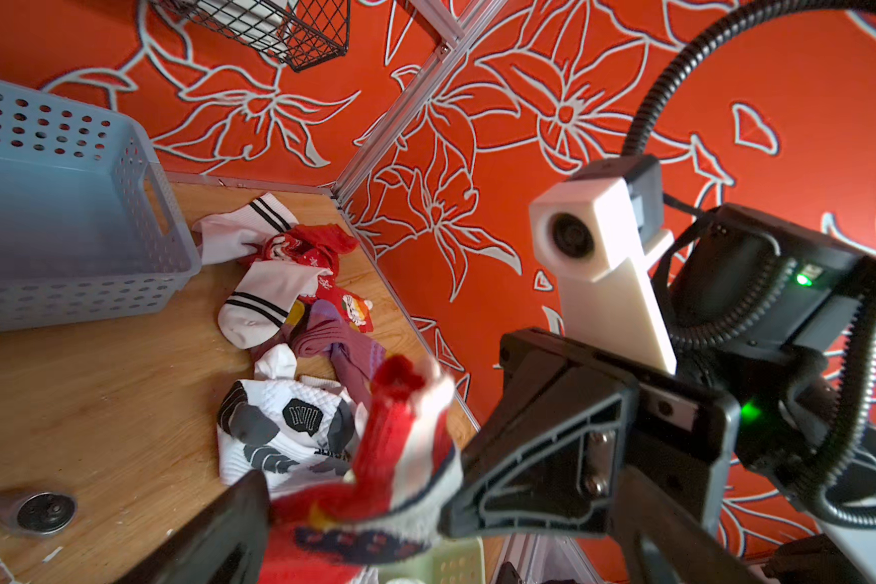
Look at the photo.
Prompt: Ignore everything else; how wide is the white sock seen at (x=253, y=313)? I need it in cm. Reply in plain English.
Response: Roughly 7.7 centimetres.

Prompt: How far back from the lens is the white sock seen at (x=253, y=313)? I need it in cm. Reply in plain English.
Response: Approximately 41.3 centimetres.

